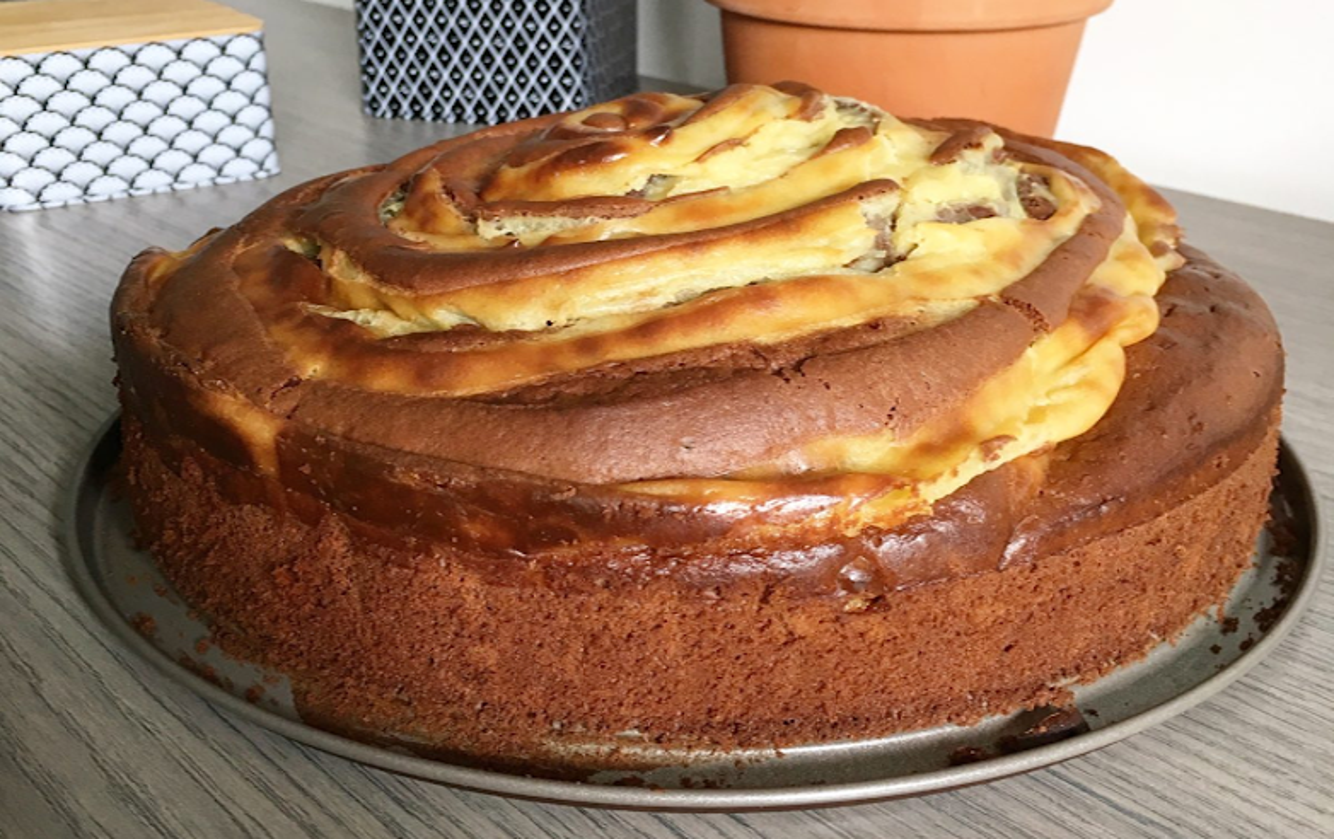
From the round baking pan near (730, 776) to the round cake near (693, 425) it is 7.4 centimetres.
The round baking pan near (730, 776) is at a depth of 40.0 centimetres.
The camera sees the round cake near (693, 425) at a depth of 40.1 centimetres.
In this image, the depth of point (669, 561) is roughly 40.0 centimetres.
